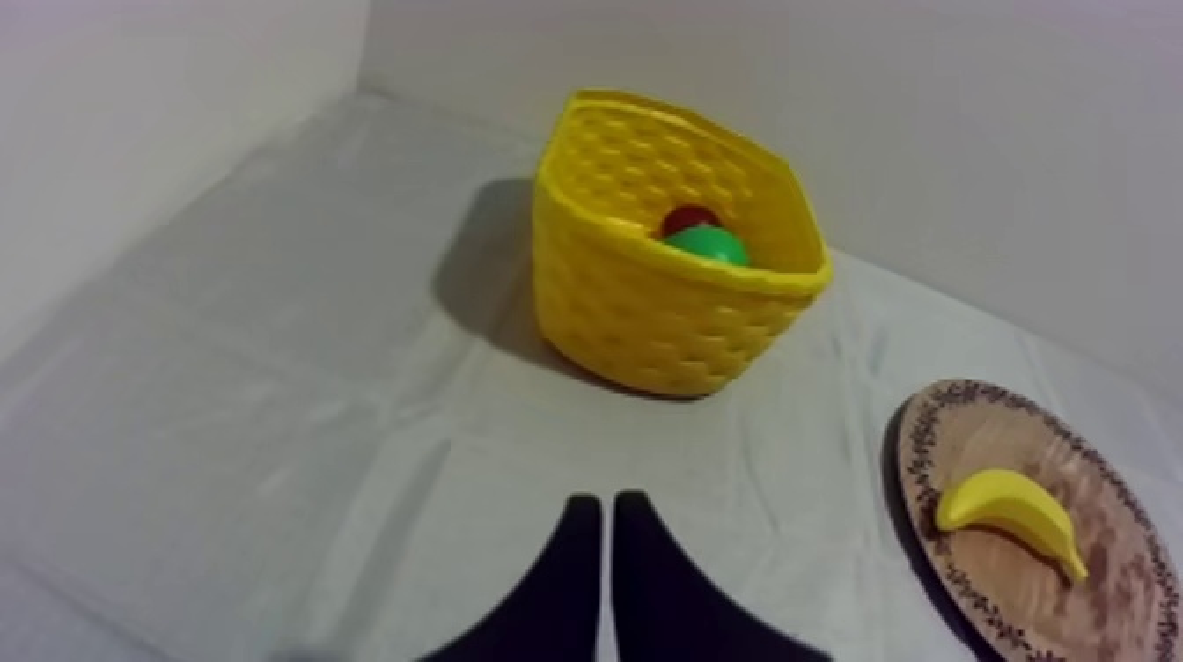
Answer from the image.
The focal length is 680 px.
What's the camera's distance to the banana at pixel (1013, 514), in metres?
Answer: 0.383 metres.
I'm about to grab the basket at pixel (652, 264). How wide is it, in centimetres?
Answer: 16.0 centimetres.
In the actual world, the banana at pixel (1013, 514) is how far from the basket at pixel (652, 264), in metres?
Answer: 0.301 metres.
